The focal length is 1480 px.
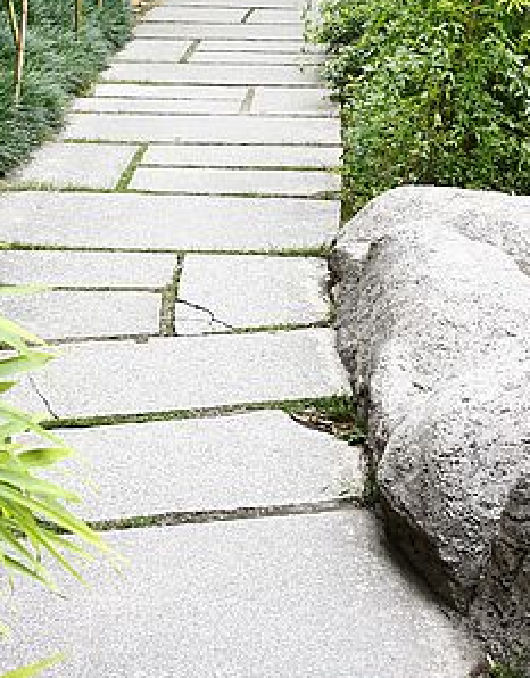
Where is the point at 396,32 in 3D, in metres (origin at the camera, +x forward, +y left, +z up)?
(4.20, -0.38, 0.88)

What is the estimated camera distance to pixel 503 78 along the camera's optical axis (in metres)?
4.06

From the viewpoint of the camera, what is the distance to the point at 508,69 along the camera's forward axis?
3.90 meters

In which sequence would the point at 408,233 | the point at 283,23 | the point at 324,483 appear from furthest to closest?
the point at 283,23 → the point at 408,233 → the point at 324,483

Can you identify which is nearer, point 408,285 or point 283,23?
point 408,285

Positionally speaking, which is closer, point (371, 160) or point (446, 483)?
point (446, 483)

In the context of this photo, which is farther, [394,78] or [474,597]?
[394,78]

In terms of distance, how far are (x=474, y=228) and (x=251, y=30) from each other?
4552 millimetres

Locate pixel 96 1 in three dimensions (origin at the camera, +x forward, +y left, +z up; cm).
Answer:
(749, 86, 173)

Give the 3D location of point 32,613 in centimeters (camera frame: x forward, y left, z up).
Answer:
(221, 34, -40)

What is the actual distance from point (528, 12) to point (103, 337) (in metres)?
1.62

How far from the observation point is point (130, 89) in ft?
20.1

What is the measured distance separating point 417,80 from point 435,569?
7.01ft

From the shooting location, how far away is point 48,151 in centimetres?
506

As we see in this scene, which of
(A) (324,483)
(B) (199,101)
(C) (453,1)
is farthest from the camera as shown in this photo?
(B) (199,101)

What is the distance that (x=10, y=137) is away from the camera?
4.88 meters

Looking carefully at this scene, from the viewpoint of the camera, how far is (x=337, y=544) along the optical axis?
2.43 m

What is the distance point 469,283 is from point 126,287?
107cm

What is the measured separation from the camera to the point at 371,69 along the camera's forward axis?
4.46m

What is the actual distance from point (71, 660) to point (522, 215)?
166 centimetres

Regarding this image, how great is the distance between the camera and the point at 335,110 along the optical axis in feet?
19.3

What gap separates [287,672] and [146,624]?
9.2 inches

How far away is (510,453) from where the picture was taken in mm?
2208
